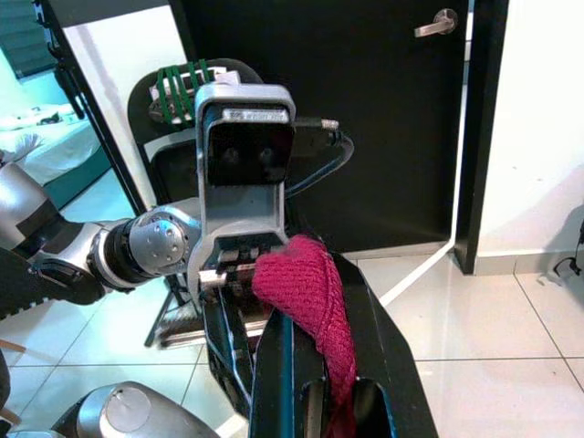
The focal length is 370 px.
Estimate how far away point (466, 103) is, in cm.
111.2
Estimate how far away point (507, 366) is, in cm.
99.9
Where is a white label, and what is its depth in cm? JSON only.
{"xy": [272, 116], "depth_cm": 17.0}
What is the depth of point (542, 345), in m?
1.026
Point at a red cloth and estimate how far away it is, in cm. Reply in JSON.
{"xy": [297, 280], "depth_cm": 7.7}
